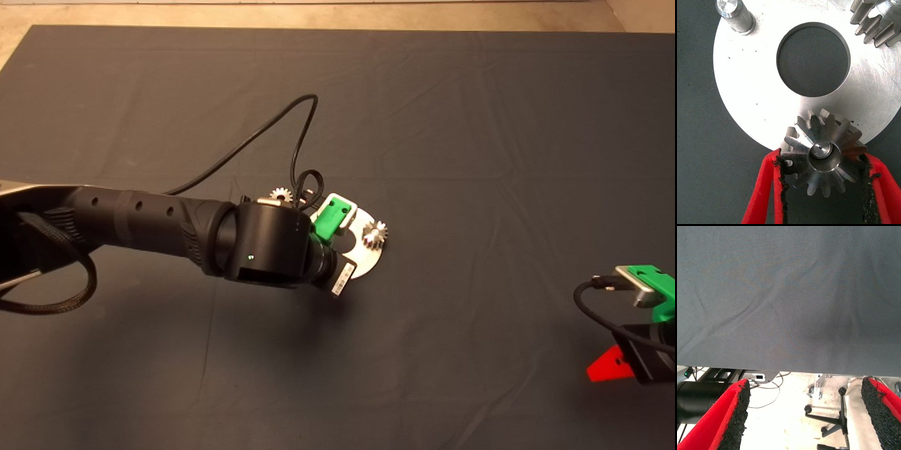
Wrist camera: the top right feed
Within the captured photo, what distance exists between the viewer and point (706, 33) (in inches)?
5.20

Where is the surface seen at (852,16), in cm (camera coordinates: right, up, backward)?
(4.1, 6.2, -11.4)

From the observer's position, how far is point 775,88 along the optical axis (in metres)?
0.125

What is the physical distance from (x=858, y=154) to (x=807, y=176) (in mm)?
27

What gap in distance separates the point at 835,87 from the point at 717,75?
0.081 m

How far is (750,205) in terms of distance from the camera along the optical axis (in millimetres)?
67

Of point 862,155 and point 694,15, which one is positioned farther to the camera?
point 694,15

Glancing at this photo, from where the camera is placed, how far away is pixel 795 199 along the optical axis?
13.5cm

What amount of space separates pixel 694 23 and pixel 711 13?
14 millimetres

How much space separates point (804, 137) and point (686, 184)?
0.359ft

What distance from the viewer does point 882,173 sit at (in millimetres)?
76

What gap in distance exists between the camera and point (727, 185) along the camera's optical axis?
0.138 meters

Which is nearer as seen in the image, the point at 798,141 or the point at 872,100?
the point at 798,141

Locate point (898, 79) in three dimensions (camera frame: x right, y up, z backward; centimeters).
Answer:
(7.5, 2.2, -11.9)

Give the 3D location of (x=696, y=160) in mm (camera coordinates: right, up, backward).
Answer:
(-68, -36, -139)

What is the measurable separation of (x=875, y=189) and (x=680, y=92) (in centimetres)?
13.8

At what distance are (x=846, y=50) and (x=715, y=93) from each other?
3.85 inches

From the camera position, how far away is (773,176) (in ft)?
0.274

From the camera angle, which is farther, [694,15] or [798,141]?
[694,15]

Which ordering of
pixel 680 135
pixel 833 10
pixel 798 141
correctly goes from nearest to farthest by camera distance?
pixel 798 141
pixel 833 10
pixel 680 135

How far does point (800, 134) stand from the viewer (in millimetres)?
86

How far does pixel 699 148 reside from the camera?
138mm

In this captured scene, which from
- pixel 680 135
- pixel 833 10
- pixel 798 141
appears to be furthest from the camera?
pixel 680 135
